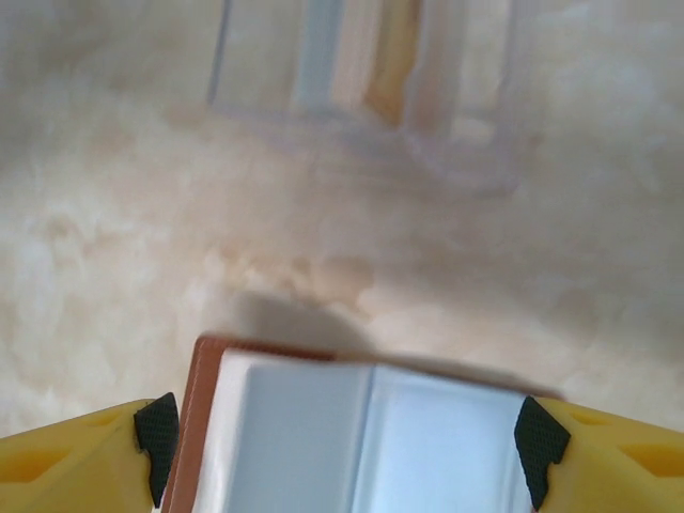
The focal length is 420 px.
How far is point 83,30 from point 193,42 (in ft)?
0.215

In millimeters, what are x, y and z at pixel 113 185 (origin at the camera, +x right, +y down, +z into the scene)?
(-118, -39, 216)

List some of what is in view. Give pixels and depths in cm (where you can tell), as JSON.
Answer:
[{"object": "credit cards", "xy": [387, 59], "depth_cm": 13.7}, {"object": "open card holder", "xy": [289, 428]}, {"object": "clear case", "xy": [470, 118]}]

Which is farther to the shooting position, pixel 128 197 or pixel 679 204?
pixel 128 197

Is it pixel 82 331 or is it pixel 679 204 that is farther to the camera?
pixel 82 331

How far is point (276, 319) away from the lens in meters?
0.198

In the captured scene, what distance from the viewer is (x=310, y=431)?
0.172 metres

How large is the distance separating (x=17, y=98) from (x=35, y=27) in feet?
0.136

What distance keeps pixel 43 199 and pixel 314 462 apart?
0.194 meters

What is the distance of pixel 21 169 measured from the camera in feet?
0.738

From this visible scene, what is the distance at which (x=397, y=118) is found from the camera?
0.143 metres

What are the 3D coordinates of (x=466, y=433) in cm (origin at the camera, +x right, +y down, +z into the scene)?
(5.3, 7.4, 17.9)

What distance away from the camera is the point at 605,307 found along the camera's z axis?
0.178 meters

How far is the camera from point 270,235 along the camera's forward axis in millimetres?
202

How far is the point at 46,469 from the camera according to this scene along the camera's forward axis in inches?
2.79

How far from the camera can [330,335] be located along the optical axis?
0.637 ft

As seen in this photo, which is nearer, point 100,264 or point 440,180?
point 440,180

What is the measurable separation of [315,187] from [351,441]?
11.7cm
